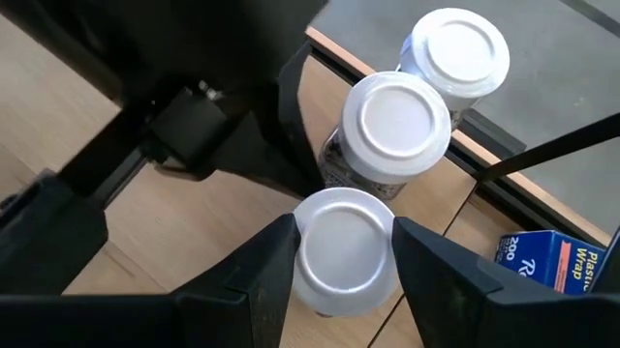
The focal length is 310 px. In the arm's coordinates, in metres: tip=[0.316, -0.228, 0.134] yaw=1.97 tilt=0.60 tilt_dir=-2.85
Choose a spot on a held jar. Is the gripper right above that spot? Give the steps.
Held jar: at (345, 248)
Going straight down, the gripper lands at: (345, 228)
Error right in the image ≈ 0.000 m
Error up in the image ≈ -0.006 m
Image right, in the arm's axes = (cos(yaw), sin(yaw)) = (cos(1.97), sin(1.97)) = (-0.389, 0.921)
Image up, in the arm's axes = (-sin(yaw), cos(yaw)) = (-0.921, -0.389)
Move = error right × image right + error up × image up = 0.000 × (-0.389, 0.921) + (-0.006) × (-0.921, -0.389) = (0.006, 0.002) m
Target = tip + move = (0.316, -0.228) + (0.006, 0.002) = (0.322, -0.226) m
Length of the move = √(0.006² + 0.002²) = 0.006 m
Lined up (within 0.02 m)? 0.006 < 0.02, so yes
